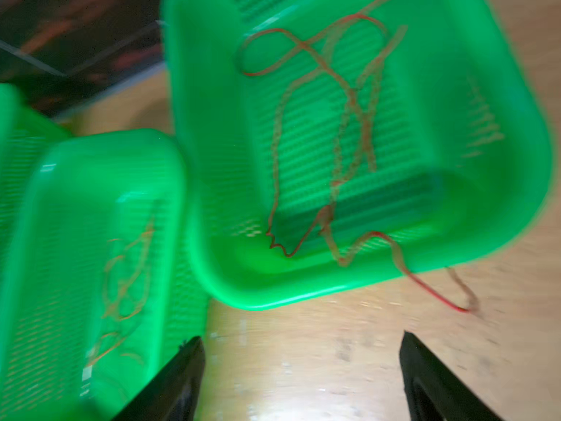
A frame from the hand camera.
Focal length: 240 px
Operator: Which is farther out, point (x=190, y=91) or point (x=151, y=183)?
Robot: point (x=151, y=183)
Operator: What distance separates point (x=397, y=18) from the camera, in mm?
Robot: 259mm
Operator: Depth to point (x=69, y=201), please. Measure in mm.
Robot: 366mm
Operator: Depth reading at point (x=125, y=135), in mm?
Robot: 266mm
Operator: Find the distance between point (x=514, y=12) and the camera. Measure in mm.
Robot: 225mm
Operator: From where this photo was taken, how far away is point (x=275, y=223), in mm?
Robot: 288mm
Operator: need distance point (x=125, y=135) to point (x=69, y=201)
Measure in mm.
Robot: 177mm
